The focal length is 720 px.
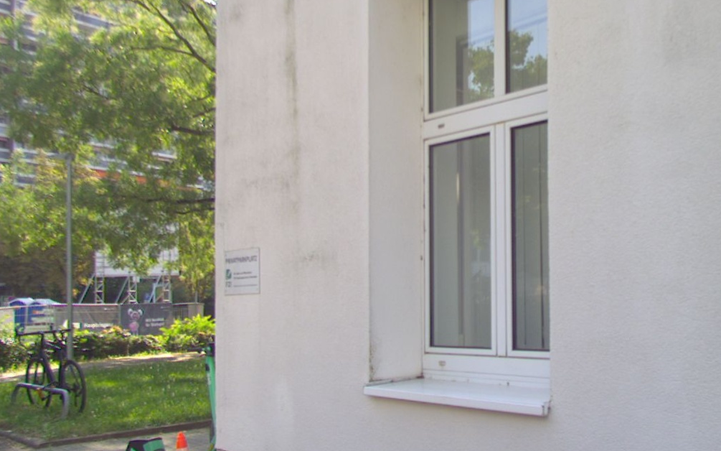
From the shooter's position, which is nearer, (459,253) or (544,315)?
(544,315)

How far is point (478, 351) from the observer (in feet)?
12.2

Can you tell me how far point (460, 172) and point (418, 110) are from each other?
1.82ft

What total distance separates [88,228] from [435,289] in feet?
56.9

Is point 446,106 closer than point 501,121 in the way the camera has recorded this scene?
No

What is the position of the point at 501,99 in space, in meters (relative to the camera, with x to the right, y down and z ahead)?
(0.75, -0.63, 3.71)

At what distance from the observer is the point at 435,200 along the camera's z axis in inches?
159

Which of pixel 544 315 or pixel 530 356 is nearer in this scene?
pixel 530 356

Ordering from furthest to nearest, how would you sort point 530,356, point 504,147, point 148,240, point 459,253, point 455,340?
point 148,240 > point 459,253 > point 455,340 > point 504,147 > point 530,356

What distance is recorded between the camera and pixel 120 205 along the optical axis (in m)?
21.4

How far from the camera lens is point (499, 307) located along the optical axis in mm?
4254

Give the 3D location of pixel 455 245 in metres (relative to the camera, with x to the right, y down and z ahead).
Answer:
(0.59, 0.12, 4.30)

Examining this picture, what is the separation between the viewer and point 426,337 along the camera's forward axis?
13.0ft

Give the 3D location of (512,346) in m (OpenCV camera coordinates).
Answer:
(0.91, 0.70, 4.13)

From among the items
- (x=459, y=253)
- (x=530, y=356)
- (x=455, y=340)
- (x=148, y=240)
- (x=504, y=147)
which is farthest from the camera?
(x=148, y=240)

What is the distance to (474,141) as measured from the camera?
4.42 meters

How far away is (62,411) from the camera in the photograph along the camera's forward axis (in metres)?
9.18

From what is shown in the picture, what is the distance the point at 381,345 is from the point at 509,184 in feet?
4.16

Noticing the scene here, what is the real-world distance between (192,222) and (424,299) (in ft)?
67.0

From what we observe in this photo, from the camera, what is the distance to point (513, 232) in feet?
11.8

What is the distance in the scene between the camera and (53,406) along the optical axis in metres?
9.51

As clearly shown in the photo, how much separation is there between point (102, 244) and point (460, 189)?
18.7 meters

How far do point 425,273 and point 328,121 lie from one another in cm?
99
